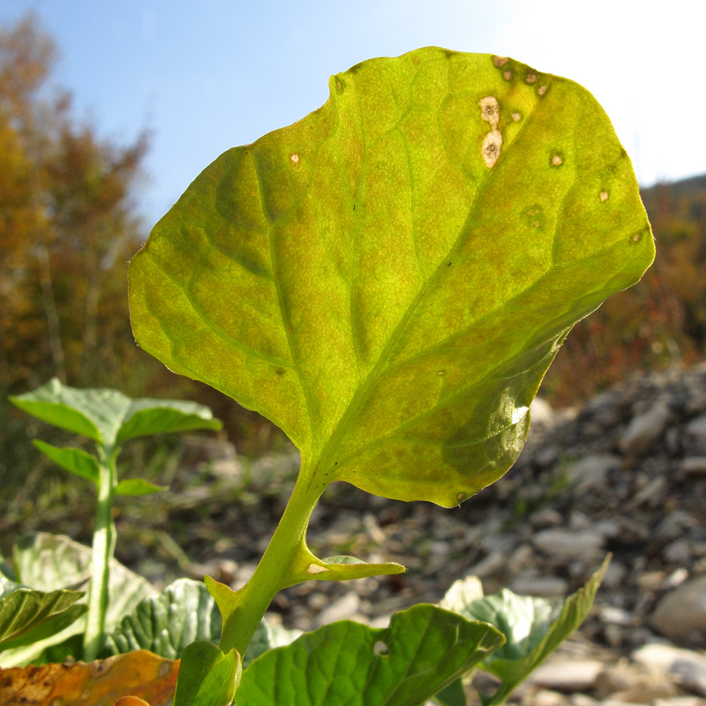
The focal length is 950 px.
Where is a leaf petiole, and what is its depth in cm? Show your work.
Pixel: (100, 553)
Opposite edges: (90, 661), (109, 445)
Size in pixels = √((109 - 90)² + (661 - 445)²) = 217 px
Real size ≈ 8.9 cm
Distance from the camera = focal length · real size / size in pixels = 950 · 8.9 / 217 = 39.0 cm
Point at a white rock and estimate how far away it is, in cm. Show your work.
Pixel: (567, 675)
Opposite edges: (527, 679), (602, 670)
Size in pixels = √((602 - 527)² + (679 - 670)²) = 76 px
Real size ≈ 7.0 cm
Distance from the camera = focal length · real size / size in pixels = 950 · 7.0 / 76 = 87.5 cm
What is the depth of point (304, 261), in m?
0.311
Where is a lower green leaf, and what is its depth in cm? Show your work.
Pixel: (168, 622)
Opposite edges: (106, 644), (214, 603)
Size in pixels = √((214 - 106)² + (644 - 603)²) = 116 px
Real size ≈ 4.7 cm
Distance from the camera = focal length · real size / size in pixels = 950 · 4.7 / 116 = 38.5 cm
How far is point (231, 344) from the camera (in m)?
0.318
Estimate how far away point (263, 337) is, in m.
0.317
